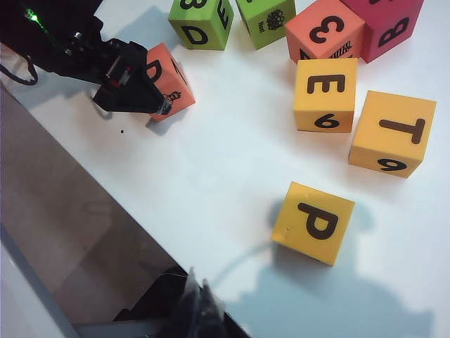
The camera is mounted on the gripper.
Q: Given that the pink cube at pixel (391, 19) won't move, must the P-topped block at pixel (313, 220) go left or right to reach it?
(A) right
(B) left
A: A
Q: Image-space vertical direction needed to move the P-topped block at pixel (313, 220) onto the pink cube at pixel (391, 19): up or down?
(A) down
(B) up
A: B
Q: The green block at pixel (200, 22): which way does the pink cube at pixel (391, 19) have to move to get there, right or left?
(A) right
(B) left
A: B
Q: In the image, is the P-topped block at pixel (313, 220) up or down from the green block at pixel (200, 22)?
(A) up
(B) down
A: B
